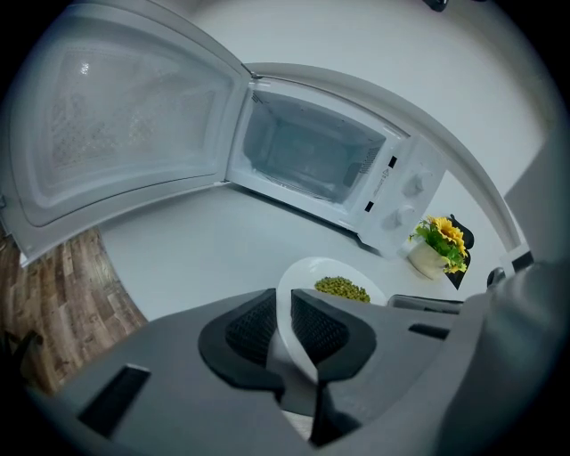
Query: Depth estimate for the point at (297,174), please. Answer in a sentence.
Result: The camera is separated from the point at (297,174) by 50.9 cm.
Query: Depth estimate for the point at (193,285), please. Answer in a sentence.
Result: The camera is separated from the point at (193,285) by 10.1 cm.
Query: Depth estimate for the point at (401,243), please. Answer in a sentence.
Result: The camera is separated from the point at (401,243) by 23.7 cm.
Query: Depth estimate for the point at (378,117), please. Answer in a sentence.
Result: The camera is separated from the point at (378,117) by 17.6 cm.
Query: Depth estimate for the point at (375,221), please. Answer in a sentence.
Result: The camera is separated from the point at (375,221) by 23.6 cm.
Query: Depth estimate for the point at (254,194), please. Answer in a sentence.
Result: The camera is separated from the point at (254,194) by 32.1 cm.
